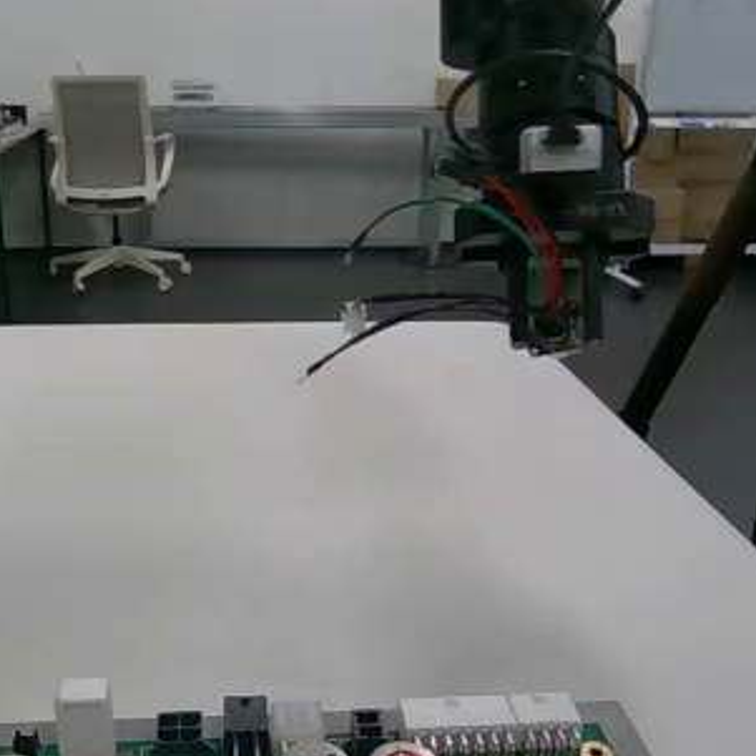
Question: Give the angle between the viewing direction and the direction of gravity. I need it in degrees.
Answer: 73

